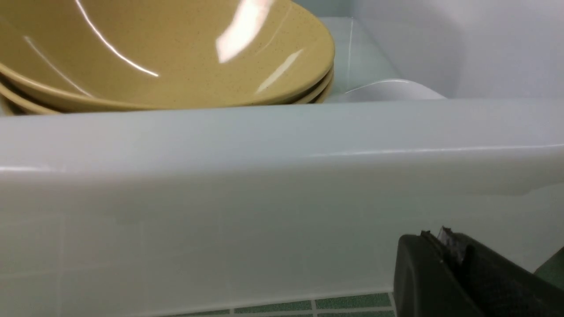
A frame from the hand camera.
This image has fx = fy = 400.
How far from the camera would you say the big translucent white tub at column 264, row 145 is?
The big translucent white tub at column 264, row 145 sits about 0.121 m away.
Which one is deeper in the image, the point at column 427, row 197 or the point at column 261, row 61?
The point at column 261, row 61, I'd say.
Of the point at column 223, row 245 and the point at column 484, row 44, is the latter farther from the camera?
yes
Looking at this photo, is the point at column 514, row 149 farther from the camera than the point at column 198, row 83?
no
